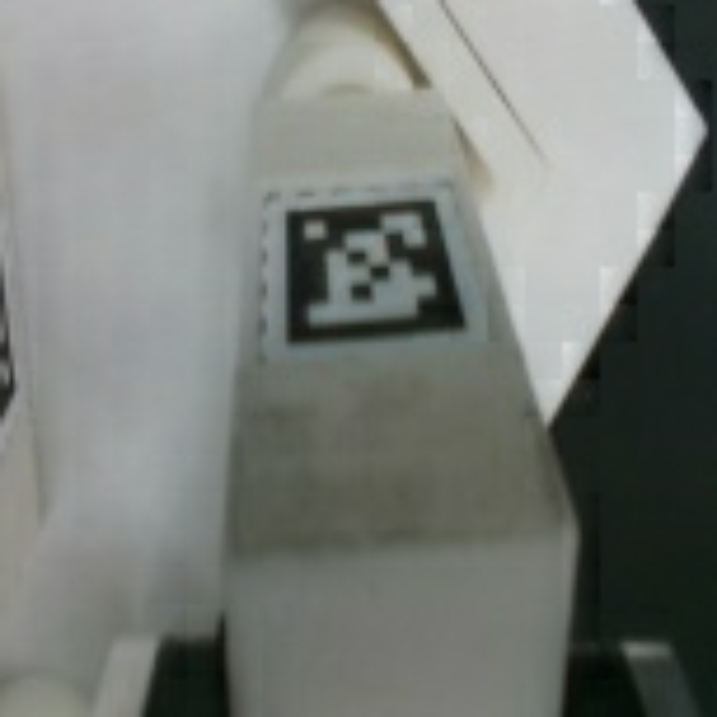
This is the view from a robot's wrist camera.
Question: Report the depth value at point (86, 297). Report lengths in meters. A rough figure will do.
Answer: 0.16 meters

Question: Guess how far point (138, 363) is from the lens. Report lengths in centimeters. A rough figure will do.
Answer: 16 centimeters

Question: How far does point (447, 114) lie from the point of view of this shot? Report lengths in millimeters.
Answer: 122 millimeters

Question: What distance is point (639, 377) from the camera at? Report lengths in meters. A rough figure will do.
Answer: 0.17 meters

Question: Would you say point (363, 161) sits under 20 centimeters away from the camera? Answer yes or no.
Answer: yes

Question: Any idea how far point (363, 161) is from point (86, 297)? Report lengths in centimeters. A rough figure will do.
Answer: 8 centimeters

